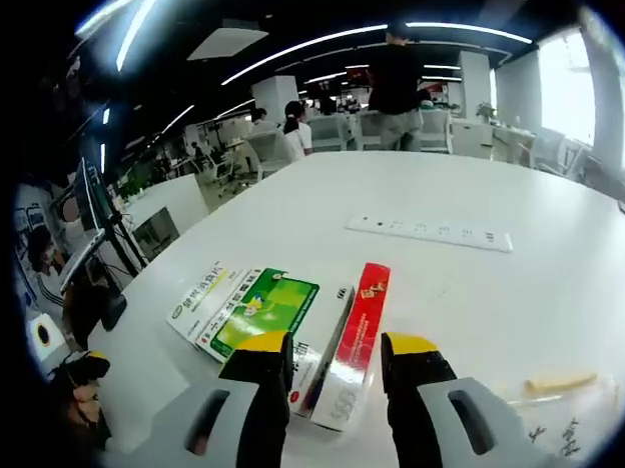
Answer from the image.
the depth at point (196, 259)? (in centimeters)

Estimated at 40.8 centimeters.

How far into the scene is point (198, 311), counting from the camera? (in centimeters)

Maybe 19.8 centimeters.

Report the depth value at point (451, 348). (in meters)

Looks like 0.156 meters.

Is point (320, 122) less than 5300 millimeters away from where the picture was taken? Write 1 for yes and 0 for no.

1

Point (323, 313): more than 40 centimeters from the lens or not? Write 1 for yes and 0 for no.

0

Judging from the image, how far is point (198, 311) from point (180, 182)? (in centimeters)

About 189.3 centimeters.

